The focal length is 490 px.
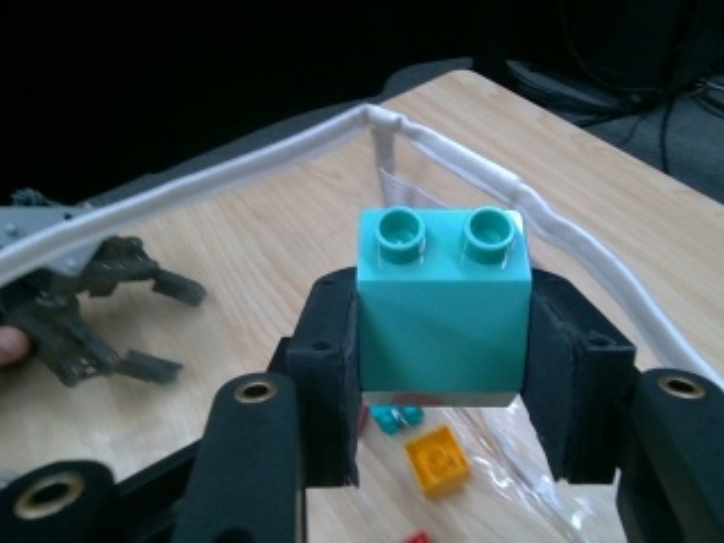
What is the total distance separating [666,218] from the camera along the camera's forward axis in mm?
424

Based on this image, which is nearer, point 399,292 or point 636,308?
point 399,292

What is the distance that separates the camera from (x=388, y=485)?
31.0 cm

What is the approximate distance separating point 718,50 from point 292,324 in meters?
1.831

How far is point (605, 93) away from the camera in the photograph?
5.296 feet

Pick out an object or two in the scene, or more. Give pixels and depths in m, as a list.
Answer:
- teal brick [442,306]: 0.089 m

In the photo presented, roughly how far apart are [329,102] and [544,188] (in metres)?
1.193

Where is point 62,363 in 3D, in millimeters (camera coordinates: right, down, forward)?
(-195, 60, 334)

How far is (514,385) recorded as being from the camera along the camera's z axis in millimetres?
91

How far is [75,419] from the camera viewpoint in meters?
0.372

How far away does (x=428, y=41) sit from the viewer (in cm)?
162.7

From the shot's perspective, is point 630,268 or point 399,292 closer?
point 399,292

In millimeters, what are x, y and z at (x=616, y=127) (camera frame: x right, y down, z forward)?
(835, -471, 1552)

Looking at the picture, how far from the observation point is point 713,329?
0.348 metres

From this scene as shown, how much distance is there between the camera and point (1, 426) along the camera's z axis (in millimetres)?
376

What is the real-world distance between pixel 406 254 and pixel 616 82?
1779 mm

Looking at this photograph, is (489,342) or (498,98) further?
(498,98)

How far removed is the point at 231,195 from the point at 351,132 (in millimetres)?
341
